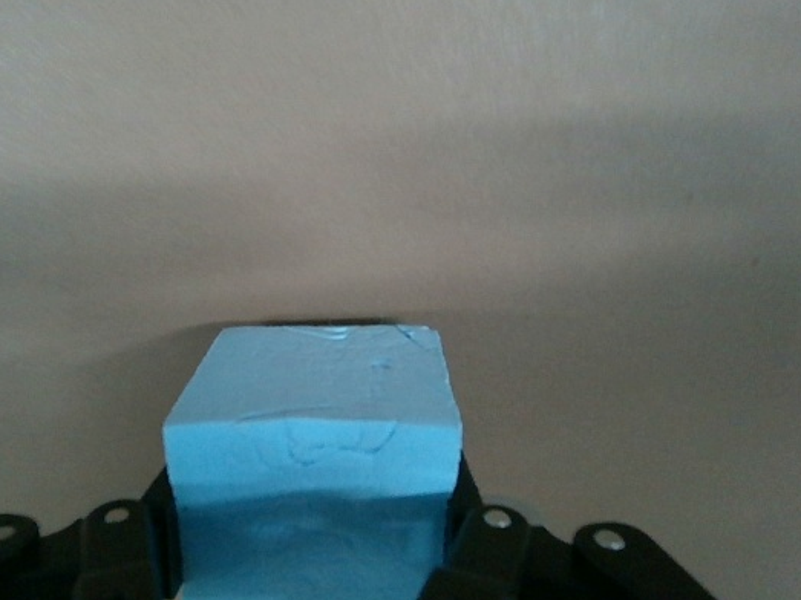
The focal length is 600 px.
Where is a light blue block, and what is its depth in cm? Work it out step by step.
Position in the image: (313, 438)
Endpoints: (169, 473), (457, 473)
Size in the image = 457 - 169 = 288 px
Actual size ~ 5.7 cm
Depth = focal length * actual size / size in the image = 600 * 5.7 / 288 = 11.9 cm
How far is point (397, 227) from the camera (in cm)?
17.3
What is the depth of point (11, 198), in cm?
16.0
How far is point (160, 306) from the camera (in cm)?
16.9
